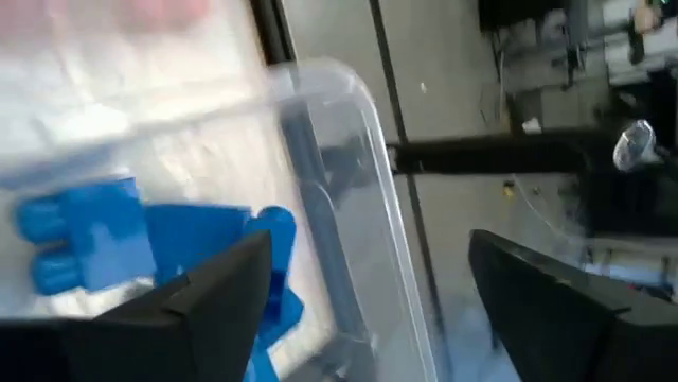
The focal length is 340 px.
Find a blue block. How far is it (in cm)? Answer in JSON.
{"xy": [88, 218], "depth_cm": 19.1}
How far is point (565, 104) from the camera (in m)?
2.432
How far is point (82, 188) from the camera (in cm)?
19.2
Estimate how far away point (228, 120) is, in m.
0.288
